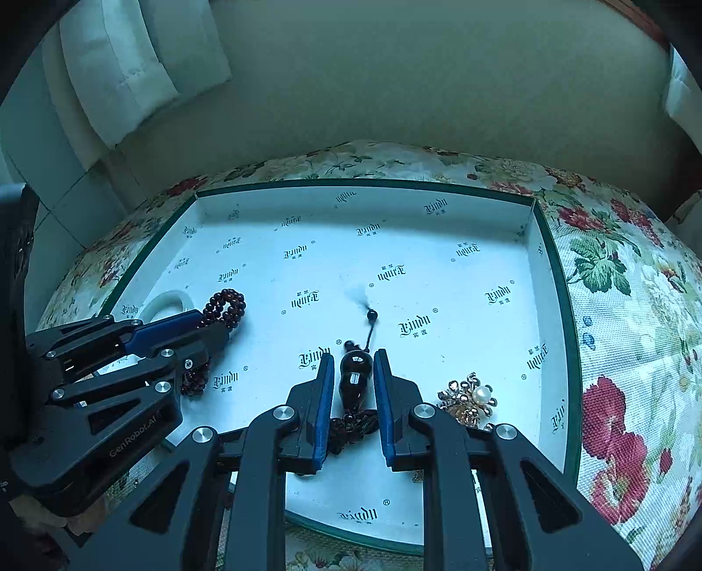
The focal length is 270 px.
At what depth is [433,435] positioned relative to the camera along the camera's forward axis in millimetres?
68

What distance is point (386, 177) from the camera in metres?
0.265

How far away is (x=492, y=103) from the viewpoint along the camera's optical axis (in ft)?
0.984

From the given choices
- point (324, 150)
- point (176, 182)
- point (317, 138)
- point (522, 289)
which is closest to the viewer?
point (522, 289)

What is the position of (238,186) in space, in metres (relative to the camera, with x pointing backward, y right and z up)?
(-0.235, -0.115, 0.106)

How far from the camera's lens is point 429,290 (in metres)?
0.167

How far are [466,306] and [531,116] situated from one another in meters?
0.390

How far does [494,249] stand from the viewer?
7.07 inches

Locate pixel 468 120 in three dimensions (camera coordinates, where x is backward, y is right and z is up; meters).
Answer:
(-0.333, 0.181, 0.276)

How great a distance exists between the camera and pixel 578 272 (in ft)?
0.517

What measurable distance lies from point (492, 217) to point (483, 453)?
0.172 m

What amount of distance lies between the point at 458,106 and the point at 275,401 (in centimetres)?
44.6

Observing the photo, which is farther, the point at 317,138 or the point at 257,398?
the point at 317,138

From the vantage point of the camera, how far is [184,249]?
0.800 ft

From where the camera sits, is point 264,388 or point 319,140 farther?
point 319,140

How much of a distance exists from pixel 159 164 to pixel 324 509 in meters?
0.715

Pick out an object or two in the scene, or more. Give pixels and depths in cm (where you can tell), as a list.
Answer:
- pearl (483, 395): 10.9 cm
- dark gourd pendant (355, 374): 12.7 cm
- white bangle (169, 302)
- floral cloth (614, 272)

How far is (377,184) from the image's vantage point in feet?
0.645
